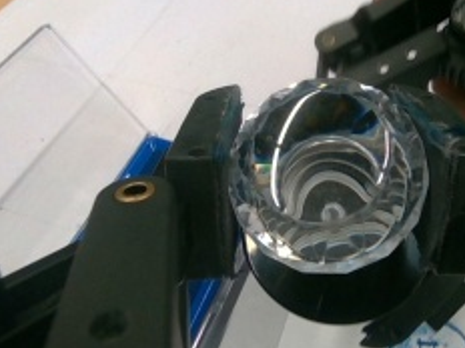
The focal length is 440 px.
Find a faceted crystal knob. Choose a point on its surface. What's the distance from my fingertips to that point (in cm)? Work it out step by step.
Where the fingertips would meet: at (312, 131), depth: about 10.8 cm
Faceted crystal knob: at (329, 175), depth: about 9.3 cm
Forward = object depth - fingertip depth = 9.3 - 10.8 = -1.5 cm
Right of the fingertips: about 0.3 cm
Down from the fingertips: about 1.0 cm
Distance = sqrt(forward^2 + right^2 + down^2) = sqrt((-1.5)^2 + 0.3^2 + 1.0^2) = 1.8 cm
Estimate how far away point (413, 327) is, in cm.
12.3
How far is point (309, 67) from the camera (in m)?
0.320
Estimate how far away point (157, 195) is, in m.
0.076
